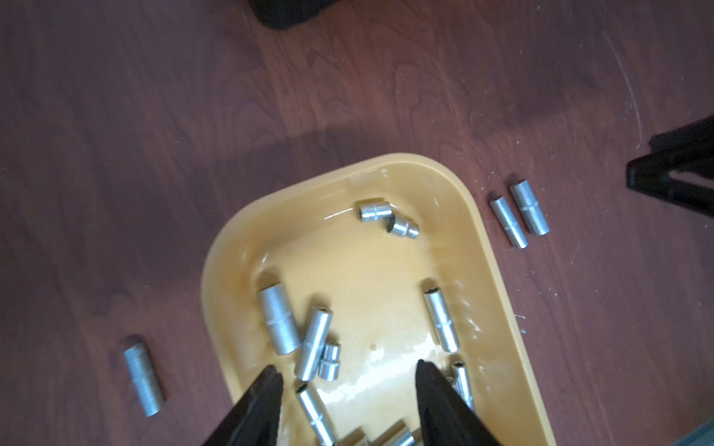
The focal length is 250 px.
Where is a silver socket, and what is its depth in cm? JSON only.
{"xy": [276, 309], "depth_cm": 18.0}
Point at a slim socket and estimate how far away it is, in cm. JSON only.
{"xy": [440, 314], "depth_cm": 20.6}
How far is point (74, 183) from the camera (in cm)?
18.2
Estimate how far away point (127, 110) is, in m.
0.189
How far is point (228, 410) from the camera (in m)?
0.190
